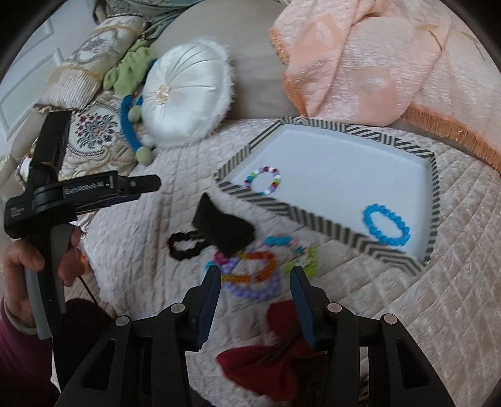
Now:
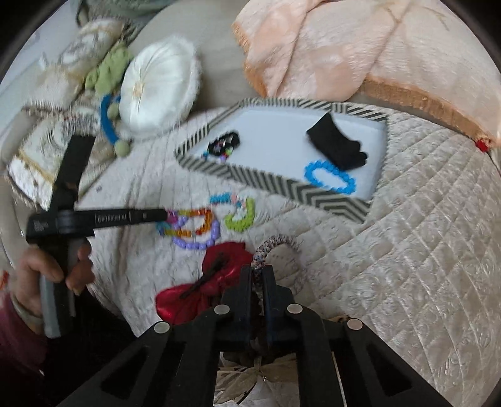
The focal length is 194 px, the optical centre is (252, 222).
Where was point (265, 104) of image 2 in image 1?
[309, 125]
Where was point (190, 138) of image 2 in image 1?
[231, 160]
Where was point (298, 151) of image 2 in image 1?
[350, 188]
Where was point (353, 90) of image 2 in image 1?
[396, 117]
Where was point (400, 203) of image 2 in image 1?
[443, 254]
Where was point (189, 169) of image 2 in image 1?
[232, 195]
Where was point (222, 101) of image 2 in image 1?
[255, 113]
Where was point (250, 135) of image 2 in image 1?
[298, 161]
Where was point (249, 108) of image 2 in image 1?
[290, 126]
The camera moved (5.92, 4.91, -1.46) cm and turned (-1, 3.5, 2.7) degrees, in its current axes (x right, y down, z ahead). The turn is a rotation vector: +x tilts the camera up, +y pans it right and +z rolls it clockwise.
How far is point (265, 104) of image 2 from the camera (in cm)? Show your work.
In image 1: (309, 125)
Lens distortion: too large to triangulate
Depth by eye ~ 38.1 cm
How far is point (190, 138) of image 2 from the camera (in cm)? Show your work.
In image 1: (231, 160)
Lens distortion: too large to triangulate
Depth by eye ~ 34.1 cm
